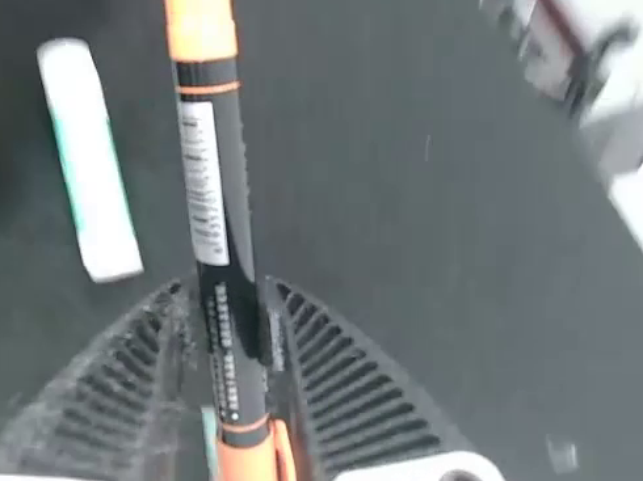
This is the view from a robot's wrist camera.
Is the orange-and-black pen at (210, 224) more in the foreground than the surface at (58, 324)?
yes
Can you tell how far the surface at (492, 429) is from the camera?
Somewhere near 0.317 metres.
I'm wondering how far the orange-and-black pen at (210, 224) is from the surface at (341, 163).
~0.189 metres
If I'm looking through this camera, how far away is the surface at (341, 163)?
0.304 metres, roughly.
The surface at (581, 344) further away than the surface at (3, 169)?
yes
Give the depth of the surface at (546, 334) relative to the camera.
The camera is 0.352 metres from the surface at (546, 334).
